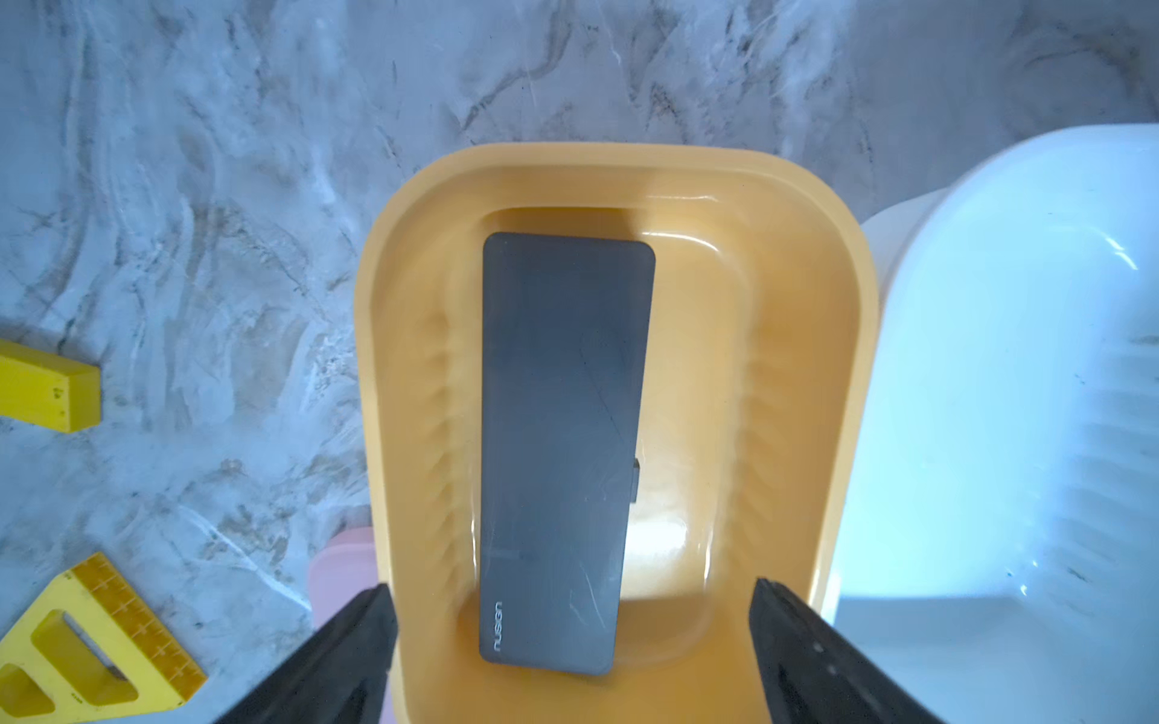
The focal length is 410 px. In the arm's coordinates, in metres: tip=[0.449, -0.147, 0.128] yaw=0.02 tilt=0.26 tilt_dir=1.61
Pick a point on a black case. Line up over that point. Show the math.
Black case: at (559, 451)
Where the gripper would land: (574, 462)
Error right in the image ≈ -0.007 m
Error up in the image ≈ 0.004 m
Image right, in the arm's axes = (cos(yaw), sin(yaw)) = (cos(0.02), sin(0.02)) = (1.000, 0.020)
Image up, in the arm's axes = (-sin(yaw), cos(yaw)) = (-0.020, 1.000)
Move = error right × image right + error up × image up = -0.007 × (1.000, 0.020) + 0.004 × (-0.020, 1.000) = (-0.007, 0.004) m
New position = tip + move = (0.449, -0.147) + (-0.007, 0.004) = (0.442, -0.143) m
Distance to move = √((-0.007)² + 0.004²) = 0.008 m
Lined up before the move (within 0.02 m)? 0.008 < 0.02, so yes
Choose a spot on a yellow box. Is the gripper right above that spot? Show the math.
Yellow box: at (841, 376)
Where the gripper would land: (574, 462)
Error right in the image ≈ 0.084 m
Error up in the image ≈ 0.041 m
Image right, in the arm's axes = (cos(yaw), sin(yaw)) = (cos(0.02), sin(0.02)) = (1.000, 0.020)
Image up, in the arm's axes = (-sin(yaw), cos(yaw)) = (-0.020, 1.000)
Move = error right × image right + error up × image up = 0.084 × (1.000, 0.020) + 0.041 × (-0.020, 1.000) = (0.083, 0.043) m
New position = tip + move = (0.449, -0.147) + (0.083, 0.043) = (0.532, -0.104) m
Distance to move = √(0.083² + 0.043²) = 0.093 m
Lined up (within 0.02 m)? 0.093 ≥ 0.02, so no
